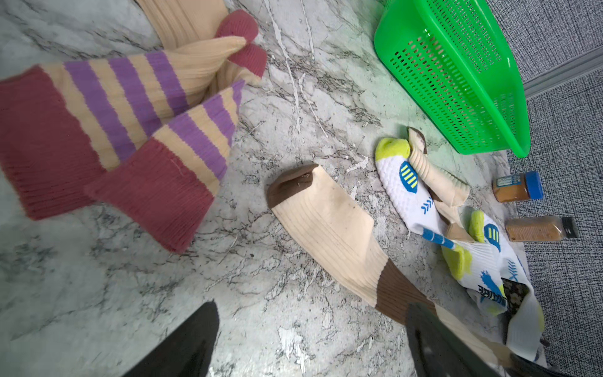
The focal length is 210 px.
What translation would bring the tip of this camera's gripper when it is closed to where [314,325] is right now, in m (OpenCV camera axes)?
(0.006, 0.069, 0.105)

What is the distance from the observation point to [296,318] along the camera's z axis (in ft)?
0.634

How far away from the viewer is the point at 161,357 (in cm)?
6.7

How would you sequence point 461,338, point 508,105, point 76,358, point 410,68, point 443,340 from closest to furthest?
point 443,340 → point 76,358 → point 461,338 → point 410,68 → point 508,105

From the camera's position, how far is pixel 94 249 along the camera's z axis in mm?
133

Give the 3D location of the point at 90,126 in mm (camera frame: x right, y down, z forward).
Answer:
(-133, -38, 129)

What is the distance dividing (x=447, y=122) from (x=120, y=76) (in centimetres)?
45.1

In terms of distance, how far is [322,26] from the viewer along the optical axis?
0.940 ft

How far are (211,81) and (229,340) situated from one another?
18.8 cm

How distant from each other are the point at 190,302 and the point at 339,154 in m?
0.203

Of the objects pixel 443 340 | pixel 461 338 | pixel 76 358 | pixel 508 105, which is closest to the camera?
pixel 443 340

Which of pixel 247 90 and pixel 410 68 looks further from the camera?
pixel 410 68

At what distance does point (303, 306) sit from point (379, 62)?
35.4 cm

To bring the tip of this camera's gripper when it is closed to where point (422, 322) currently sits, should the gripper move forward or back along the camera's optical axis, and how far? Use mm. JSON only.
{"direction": "back", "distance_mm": 22}

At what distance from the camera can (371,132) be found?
302 millimetres

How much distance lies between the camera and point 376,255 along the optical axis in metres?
0.249

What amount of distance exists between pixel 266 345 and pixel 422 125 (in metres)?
0.397

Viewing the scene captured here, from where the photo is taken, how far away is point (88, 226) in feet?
0.439

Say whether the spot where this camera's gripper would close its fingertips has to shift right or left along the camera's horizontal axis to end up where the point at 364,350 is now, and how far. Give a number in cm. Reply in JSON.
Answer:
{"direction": "right", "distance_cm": 5.9}

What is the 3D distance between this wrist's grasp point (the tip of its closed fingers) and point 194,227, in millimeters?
101

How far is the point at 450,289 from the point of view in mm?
336

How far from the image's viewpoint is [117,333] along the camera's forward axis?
13.2cm

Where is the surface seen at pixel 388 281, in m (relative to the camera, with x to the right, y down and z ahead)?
(0.093, 0.097, 0.247)

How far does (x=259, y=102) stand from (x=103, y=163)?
133mm

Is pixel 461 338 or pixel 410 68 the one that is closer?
pixel 461 338

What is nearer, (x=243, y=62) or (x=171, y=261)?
(x=171, y=261)

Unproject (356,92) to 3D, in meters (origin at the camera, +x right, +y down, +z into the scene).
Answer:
(0.069, -0.133, 0.300)
